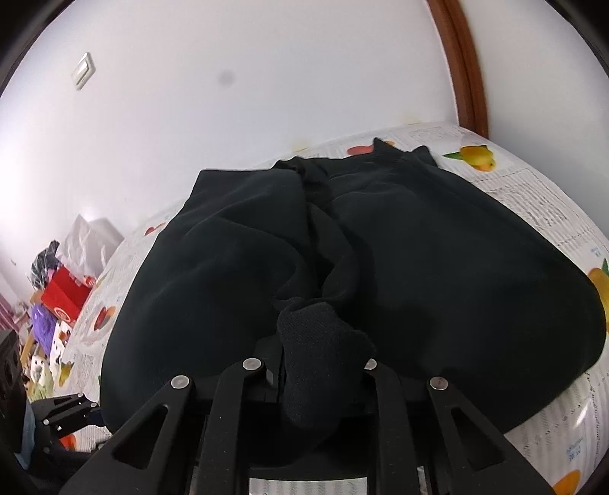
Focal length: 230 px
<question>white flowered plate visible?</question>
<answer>No.</answer>
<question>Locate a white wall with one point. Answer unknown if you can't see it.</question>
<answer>column 228, row 114</answer>
